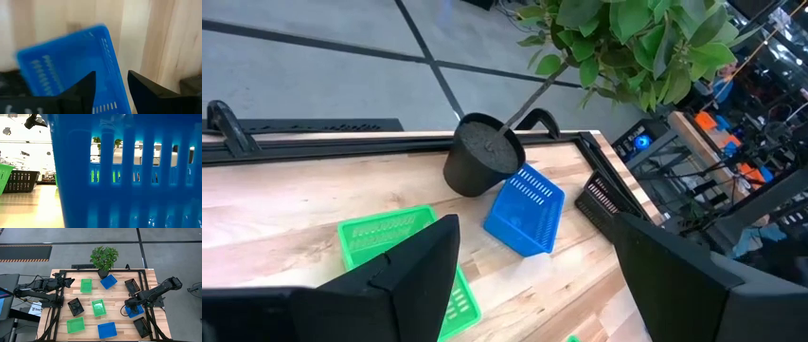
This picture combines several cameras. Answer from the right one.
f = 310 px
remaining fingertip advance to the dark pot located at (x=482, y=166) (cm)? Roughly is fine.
32 cm
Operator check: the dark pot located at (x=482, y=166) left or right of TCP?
left
